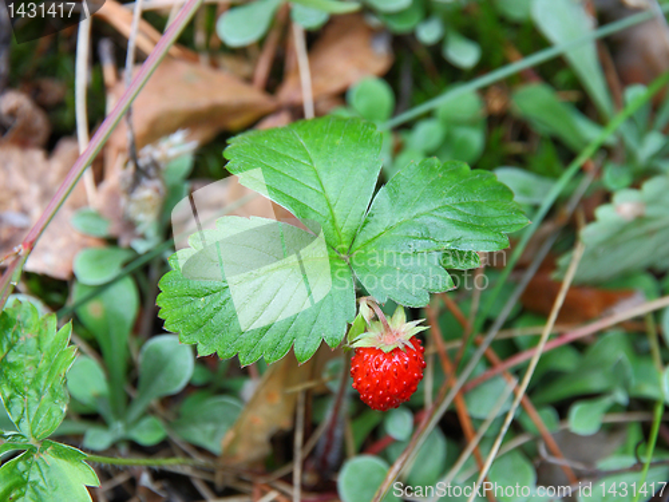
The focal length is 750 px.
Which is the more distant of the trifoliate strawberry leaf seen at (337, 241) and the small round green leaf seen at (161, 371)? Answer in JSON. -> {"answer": "small round green leaf"}
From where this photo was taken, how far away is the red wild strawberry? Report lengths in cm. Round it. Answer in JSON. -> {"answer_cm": 11}
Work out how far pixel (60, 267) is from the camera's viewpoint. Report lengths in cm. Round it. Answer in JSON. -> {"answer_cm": 17}
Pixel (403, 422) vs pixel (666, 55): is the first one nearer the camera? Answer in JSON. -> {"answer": true}
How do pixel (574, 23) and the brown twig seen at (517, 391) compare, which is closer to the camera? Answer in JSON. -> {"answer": "brown twig seen at (517, 391)"}
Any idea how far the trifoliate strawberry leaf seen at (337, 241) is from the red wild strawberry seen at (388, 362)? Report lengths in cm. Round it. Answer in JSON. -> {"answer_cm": 2}
